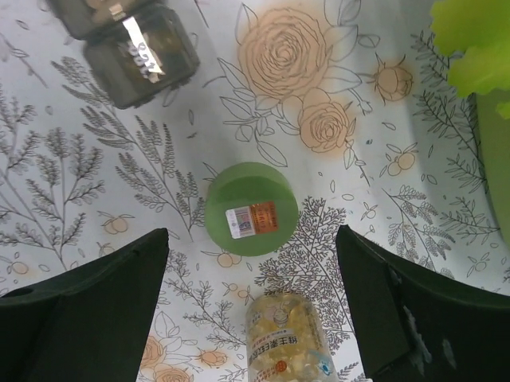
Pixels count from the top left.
What's the camera depth reading for the green bottle located at 252,214? (in cm) Roughly is fine.
Answer:
About 16 cm.
